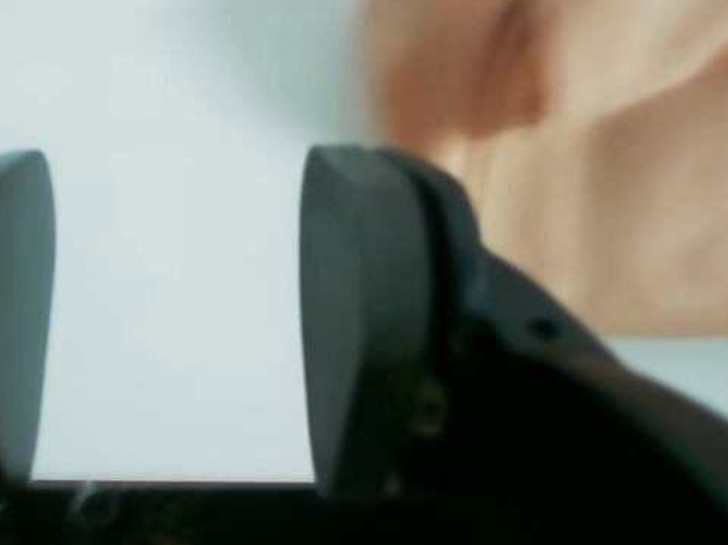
The 3D distance between the spot at column 659, row 292 and the spot at column 282, row 339 comes to 94 mm.
The range from the camera to the spot at column 217, row 208 is 219 mm.
The camera is separated from the spot at column 282, row 339 by 223 mm.
The spot at column 91, row 386 lies at roughly 222 mm from the camera.
The distance from the camera to the spot at column 401, row 98 is 213 mm.
The real-world distance between the spot at column 217, row 208 and the spot at column 609, row 112 is approximately 100 mm.
